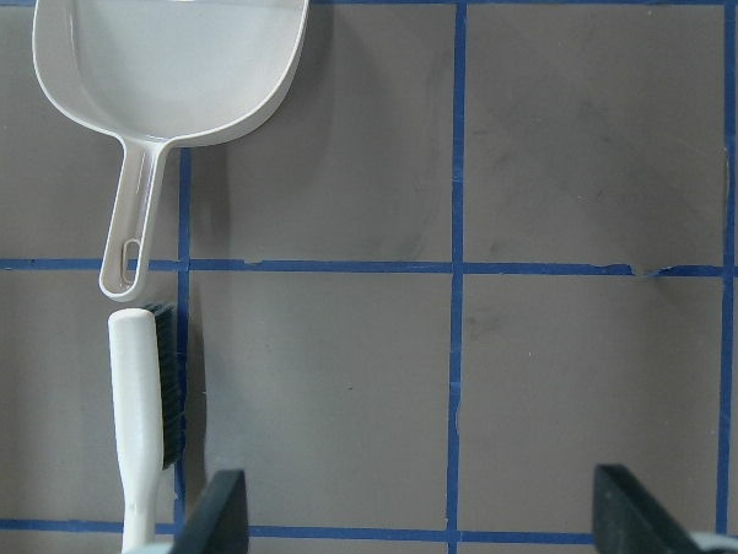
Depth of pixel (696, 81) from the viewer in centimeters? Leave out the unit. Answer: 48.7
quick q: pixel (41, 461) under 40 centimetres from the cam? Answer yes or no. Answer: no
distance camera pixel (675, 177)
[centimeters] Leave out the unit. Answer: 48.9
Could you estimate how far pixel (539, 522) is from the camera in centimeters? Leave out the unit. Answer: 50.1
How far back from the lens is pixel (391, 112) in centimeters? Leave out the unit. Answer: 49.9
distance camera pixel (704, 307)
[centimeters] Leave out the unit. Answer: 49.1
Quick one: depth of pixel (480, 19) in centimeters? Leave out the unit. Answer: 49.4
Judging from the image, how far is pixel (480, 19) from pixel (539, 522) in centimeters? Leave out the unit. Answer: 44.7
